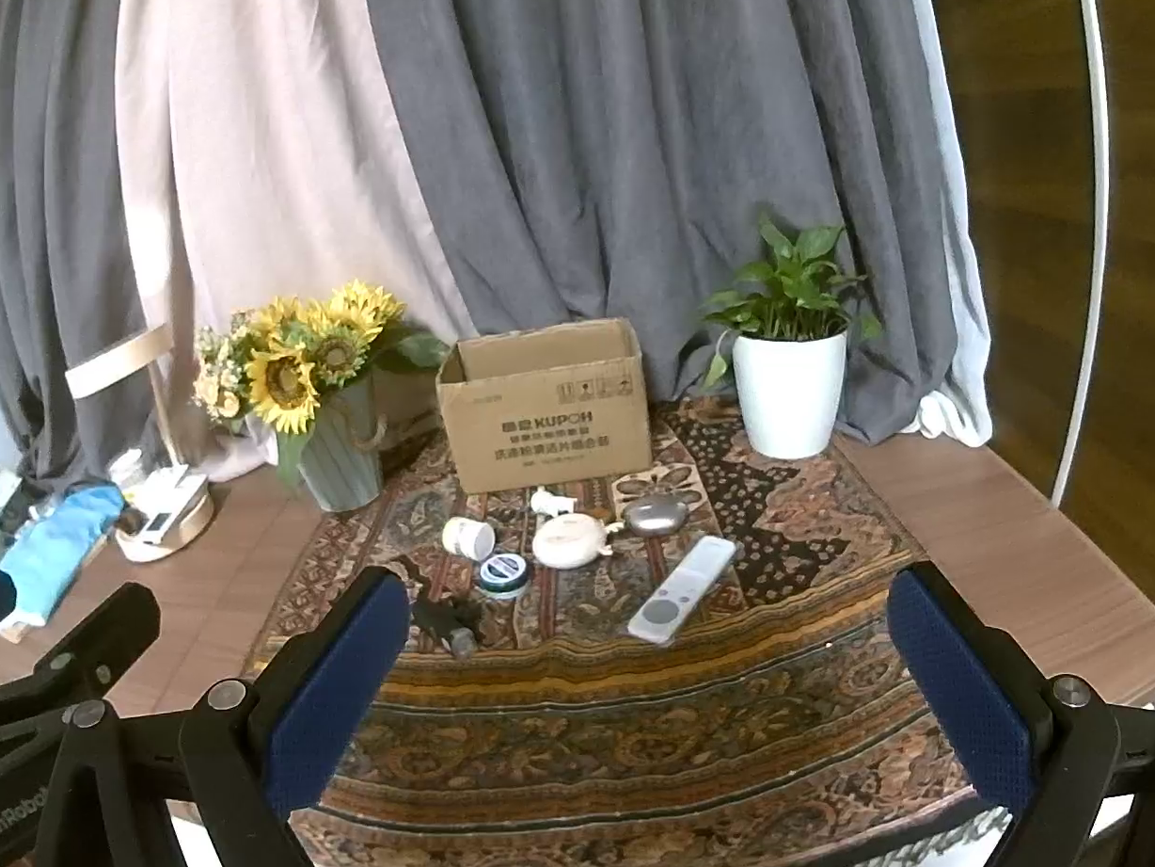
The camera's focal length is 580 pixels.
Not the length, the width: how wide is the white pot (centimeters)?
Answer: Roughly 11.8 cm
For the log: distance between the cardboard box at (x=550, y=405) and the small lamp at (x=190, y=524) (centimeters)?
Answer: Roughly 54.1 cm
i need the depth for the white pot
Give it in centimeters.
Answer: Roughly 62.6 cm
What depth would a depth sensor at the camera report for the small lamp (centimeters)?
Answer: Roughly 59.4 cm
